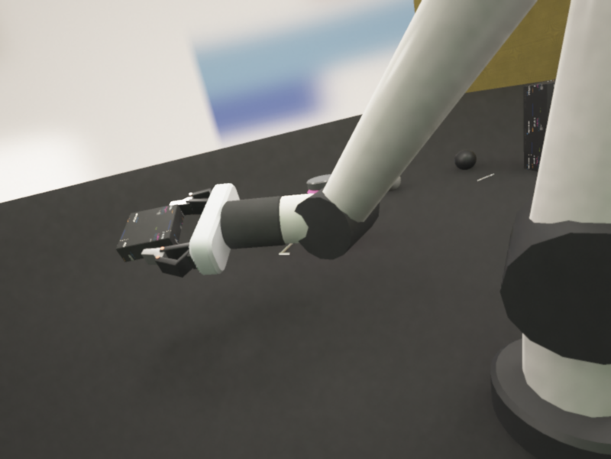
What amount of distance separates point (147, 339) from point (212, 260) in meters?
0.19

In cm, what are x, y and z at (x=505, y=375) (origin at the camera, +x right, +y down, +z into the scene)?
(15.6, 11.4, 26.4)

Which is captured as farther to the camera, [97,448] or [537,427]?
[97,448]

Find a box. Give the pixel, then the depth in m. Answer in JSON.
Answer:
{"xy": [150, 231], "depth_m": 0.455}

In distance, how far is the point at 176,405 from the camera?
1.179 ft

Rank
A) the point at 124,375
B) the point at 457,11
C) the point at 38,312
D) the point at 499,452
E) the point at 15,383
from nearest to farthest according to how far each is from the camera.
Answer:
the point at 457,11
the point at 499,452
the point at 124,375
the point at 15,383
the point at 38,312

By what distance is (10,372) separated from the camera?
490 millimetres

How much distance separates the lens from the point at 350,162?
336 millimetres

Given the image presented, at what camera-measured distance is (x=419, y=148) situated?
0.30 metres

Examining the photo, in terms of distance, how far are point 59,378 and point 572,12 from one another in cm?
62.1

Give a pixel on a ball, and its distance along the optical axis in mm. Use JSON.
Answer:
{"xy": [465, 159], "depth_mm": 937}

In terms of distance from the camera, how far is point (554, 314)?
195 millimetres

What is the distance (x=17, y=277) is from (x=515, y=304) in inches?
46.98

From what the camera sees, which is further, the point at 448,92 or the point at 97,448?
the point at 97,448

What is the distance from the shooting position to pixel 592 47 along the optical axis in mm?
159

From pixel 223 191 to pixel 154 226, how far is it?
10.4 centimetres

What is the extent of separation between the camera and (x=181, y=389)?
1.245 ft

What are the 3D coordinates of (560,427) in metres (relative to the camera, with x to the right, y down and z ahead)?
(0.165, 0.128, 0.219)

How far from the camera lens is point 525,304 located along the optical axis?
0.20m
